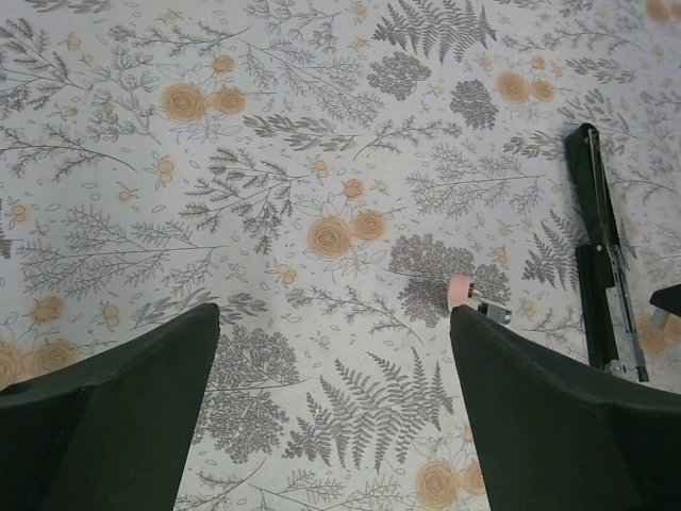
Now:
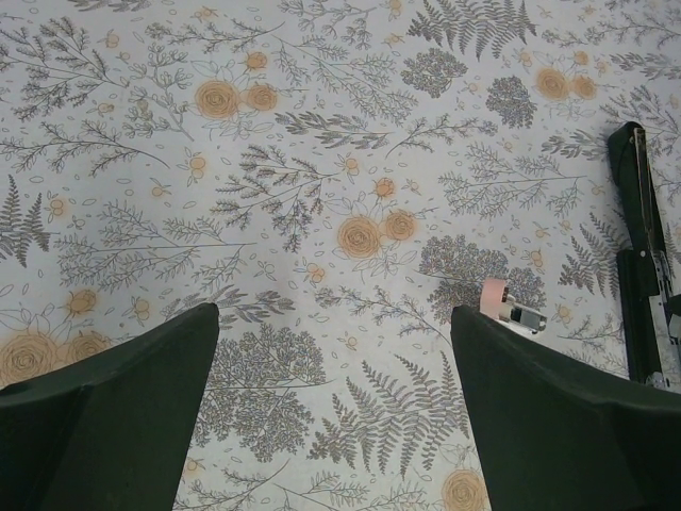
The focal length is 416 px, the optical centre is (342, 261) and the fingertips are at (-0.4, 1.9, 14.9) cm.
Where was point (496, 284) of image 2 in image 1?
[462, 280]
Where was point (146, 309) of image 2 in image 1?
[115, 314]
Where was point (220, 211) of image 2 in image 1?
[190, 214]
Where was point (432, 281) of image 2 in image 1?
[401, 279]
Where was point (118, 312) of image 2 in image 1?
[86, 319]
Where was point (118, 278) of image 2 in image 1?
[86, 284]
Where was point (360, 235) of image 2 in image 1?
[330, 236]
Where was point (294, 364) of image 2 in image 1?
[267, 365]
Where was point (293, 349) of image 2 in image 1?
[266, 350]
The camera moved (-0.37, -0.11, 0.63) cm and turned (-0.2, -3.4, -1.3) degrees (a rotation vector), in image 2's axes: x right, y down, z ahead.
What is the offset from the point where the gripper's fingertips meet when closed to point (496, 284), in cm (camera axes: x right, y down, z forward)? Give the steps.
Same point in image 1: (462, 280)
Lens distortion: small
With the camera's turn undone = (462, 280) rotated by (0.2, 3.4, 1.3) degrees = (489, 282)
Shift in x = 489 - 496 = -7 px, too small to triangulate
Estimated depth: about 31.8 cm
Right of the camera = (x - centre x) * depth / focal length = (496 - 342) * 31.8 / 416 = 11.8 cm
Down from the camera = (y - centre y) * depth / focal length = (284 - 261) * 31.8 / 416 = 1.8 cm
From the fingertips = (right, down, depth) - fingertips = (11.8, 1.8, 31.8) - (-0.4, 1.9, 14.9) = (12.2, -0.1, 16.9) cm
Between the fingers? no
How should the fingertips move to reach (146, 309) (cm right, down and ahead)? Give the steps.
Same point in image 1: (115, 314)
Lens distortion: small
With the camera's turn undone = (115, 314) rotated by (0.2, 3.4, 1.3) degrees = (145, 306)
Shift in y = 306 - 309 = -3 px, too small to triangulate
Estimated depth: about 33.2 cm
Right of the camera: about -15.9 cm
Down from the camera: about 3.9 cm
From the fingertips = (right, down, depth) - fingertips = (-15.9, 3.9, 33.2) - (-0.4, 1.9, 14.9) = (-15.5, 2.0, 18.3) cm
Between the fingers? no
